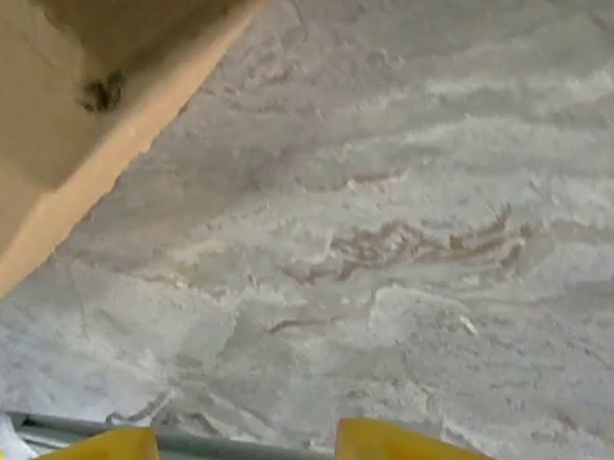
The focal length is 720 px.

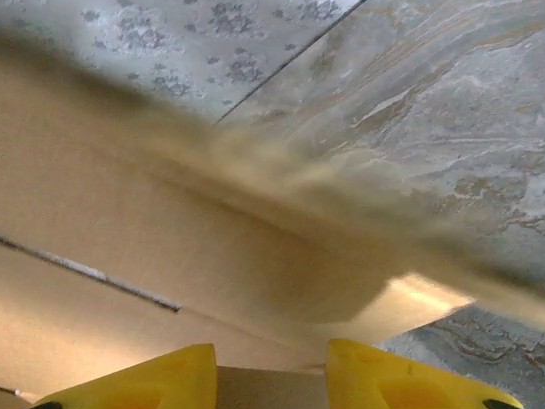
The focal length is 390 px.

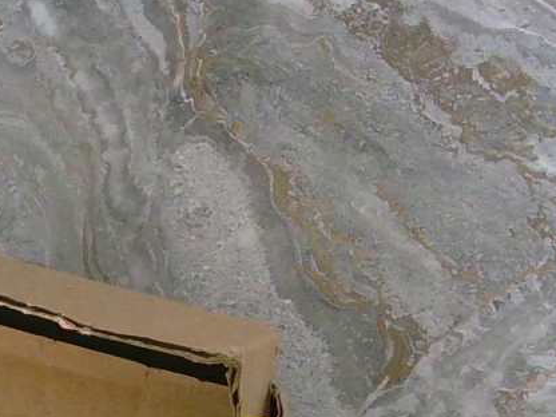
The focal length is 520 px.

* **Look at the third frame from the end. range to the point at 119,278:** 11in
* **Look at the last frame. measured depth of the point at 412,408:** 9in
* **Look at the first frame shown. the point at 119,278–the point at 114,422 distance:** 9in
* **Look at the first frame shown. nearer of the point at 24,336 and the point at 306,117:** The point at 306,117
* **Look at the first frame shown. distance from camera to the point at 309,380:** 9in
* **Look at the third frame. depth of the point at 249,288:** 10in
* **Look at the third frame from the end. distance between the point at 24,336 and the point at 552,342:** 14in
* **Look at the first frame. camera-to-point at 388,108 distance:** 5in
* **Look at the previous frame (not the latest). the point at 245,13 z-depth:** 15in
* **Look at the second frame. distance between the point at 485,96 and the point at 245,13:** 9in
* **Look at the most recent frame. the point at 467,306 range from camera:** 10in
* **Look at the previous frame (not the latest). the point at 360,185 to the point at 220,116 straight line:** 10in
